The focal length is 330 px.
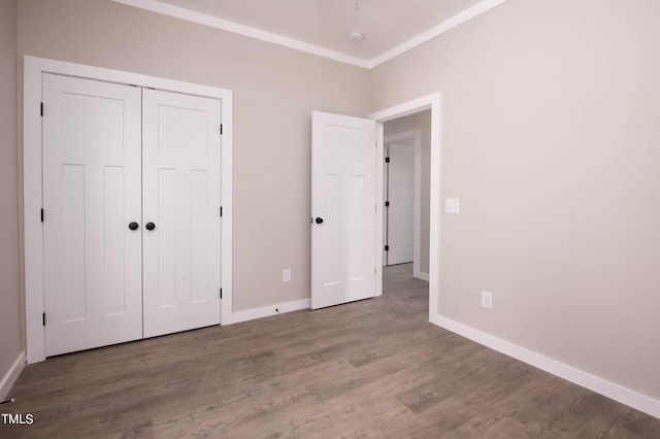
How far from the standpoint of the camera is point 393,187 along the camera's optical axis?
5.86 meters

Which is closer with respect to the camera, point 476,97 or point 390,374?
point 390,374

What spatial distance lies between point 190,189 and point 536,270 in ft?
9.16

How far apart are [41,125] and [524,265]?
11.8ft

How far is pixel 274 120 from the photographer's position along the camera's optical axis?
3.21 meters

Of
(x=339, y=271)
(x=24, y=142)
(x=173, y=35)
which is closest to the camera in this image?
(x=24, y=142)

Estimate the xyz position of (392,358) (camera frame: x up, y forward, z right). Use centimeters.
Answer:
(-102, 240, 46)

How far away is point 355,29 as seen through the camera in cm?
307

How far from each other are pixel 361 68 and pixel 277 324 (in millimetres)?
2959

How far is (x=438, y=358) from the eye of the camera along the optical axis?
7.89 feet

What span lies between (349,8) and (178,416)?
3.14m

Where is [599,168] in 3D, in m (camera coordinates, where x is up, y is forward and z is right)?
(0.31, 1.98, 1.64)

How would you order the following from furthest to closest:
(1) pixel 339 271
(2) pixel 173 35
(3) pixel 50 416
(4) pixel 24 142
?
(1) pixel 339 271 → (2) pixel 173 35 → (4) pixel 24 142 → (3) pixel 50 416

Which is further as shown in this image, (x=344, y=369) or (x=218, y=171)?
(x=218, y=171)

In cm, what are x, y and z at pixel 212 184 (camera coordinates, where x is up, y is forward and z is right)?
(31, 290, -104)

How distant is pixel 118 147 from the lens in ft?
8.27

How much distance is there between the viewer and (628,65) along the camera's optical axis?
1.87m

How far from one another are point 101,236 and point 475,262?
299 cm

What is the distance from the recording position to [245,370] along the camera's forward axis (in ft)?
7.27

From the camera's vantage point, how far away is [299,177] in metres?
3.39

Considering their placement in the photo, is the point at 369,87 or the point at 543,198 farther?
the point at 369,87

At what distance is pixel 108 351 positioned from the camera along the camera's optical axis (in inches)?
97.4

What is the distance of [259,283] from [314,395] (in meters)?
1.45
